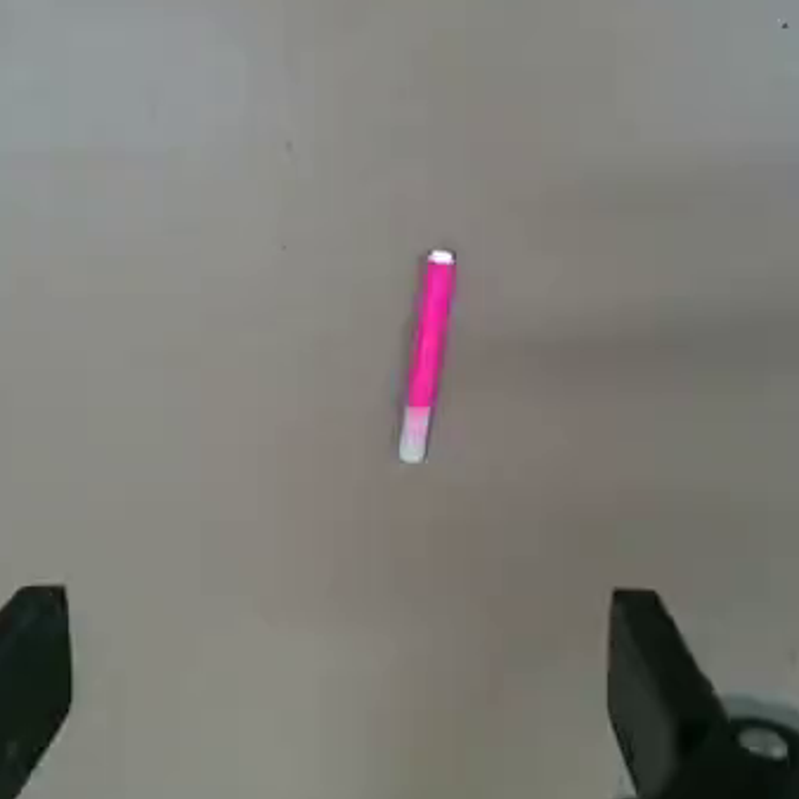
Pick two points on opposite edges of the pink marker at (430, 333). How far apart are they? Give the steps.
Physical size ≈ 13.3 cm
Edges: (412, 461), (443, 250)
Size in pixels = √((443 - 412)² + (461 - 250)²) = 213 px
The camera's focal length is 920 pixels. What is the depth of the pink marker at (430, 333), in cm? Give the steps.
Distance from the camera = focal length · physical size / size in pixels = 920 · 13.3 / 213 = 57.4 cm
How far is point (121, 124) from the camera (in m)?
0.544
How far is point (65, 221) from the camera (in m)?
0.554
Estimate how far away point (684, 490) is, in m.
0.587
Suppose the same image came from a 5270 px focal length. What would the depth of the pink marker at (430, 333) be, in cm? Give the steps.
Distance from the camera = focal length · physical size / size in pixels = 5270 · 13.3 / 213 = 329.1 cm
